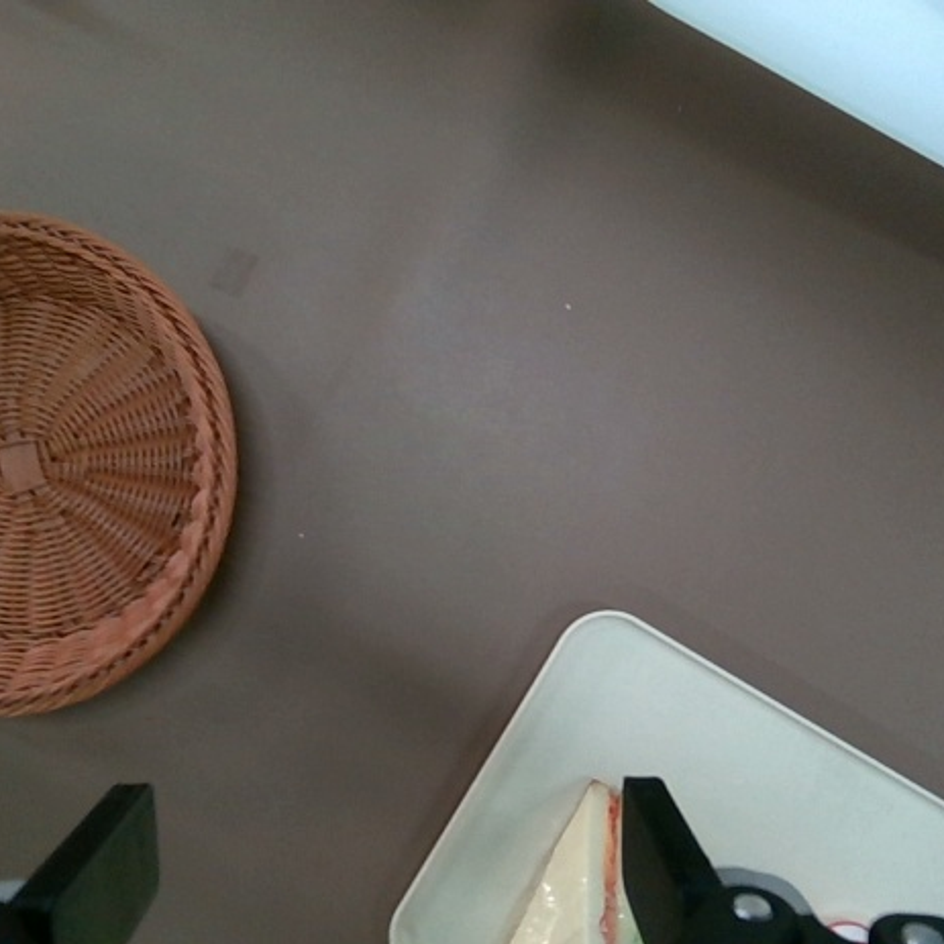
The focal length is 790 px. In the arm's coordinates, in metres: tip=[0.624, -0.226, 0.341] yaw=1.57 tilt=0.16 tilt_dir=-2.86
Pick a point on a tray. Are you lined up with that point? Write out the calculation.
Tray: pixel (763, 759)
Spot straight below the gripper: (445, 575)
Gap right in the picture: about 0.197 m
Gap up in the picture: about -0.116 m
Picture right, in the arm's axes = (cos(yaw), sin(yaw)) = (cos(1.57), sin(1.57)) = (0.001, 1.000)
Picture up, in the arm's axes = (-sin(yaw), cos(yaw)) = (-1.000, 0.001)
Move = gap right * picture right + gap up * picture up = 0.197 * (0.001, 1.000) + (-0.116) * (-1.000, 0.001) = (0.116, 0.197) m
Goal = tip + move = (0.624, -0.226) + (0.116, 0.197) = (0.740, -0.029) m
Distance to move = sqrt(0.116^2 + 0.197^2) = 0.229 m
Lined up (within 0.02 m)? 0.229 >= 0.02, so no
